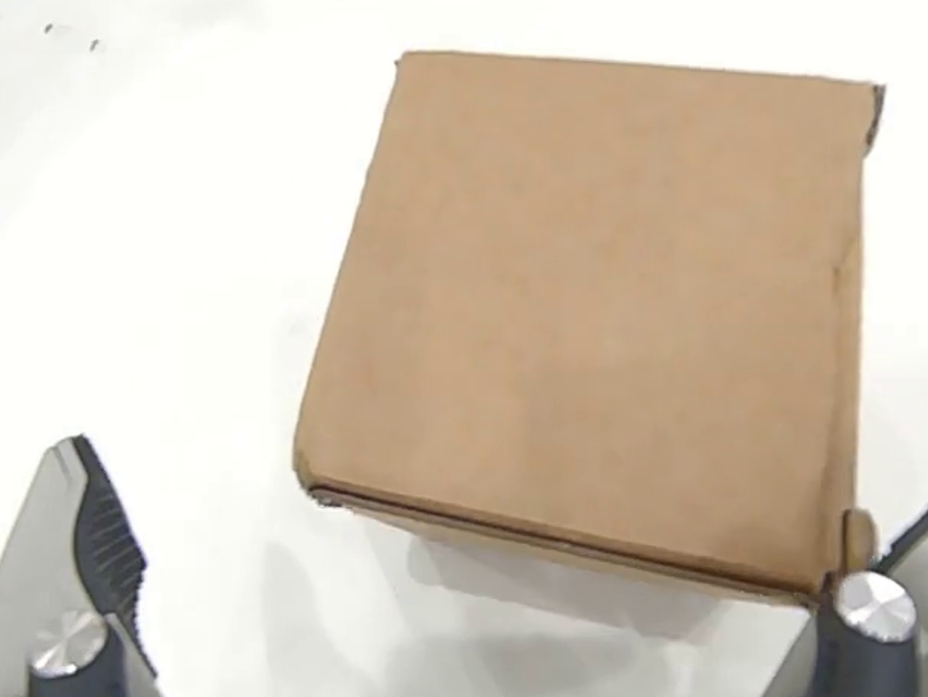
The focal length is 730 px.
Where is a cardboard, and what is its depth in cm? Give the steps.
Location: (591, 328)
Opposite edges: (330, 304), (858, 341)
Apparent span = sqrt((858 - 330)^2 + (341 - 304)^2) = 529 px
Actual span ≈ 7.9 cm
Distance = focal length * actual span / apparent span = 730 * 7.9 / 529 = 10.9 cm
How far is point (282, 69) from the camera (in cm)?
23.3
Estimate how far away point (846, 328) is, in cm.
10.7
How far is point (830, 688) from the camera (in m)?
0.07
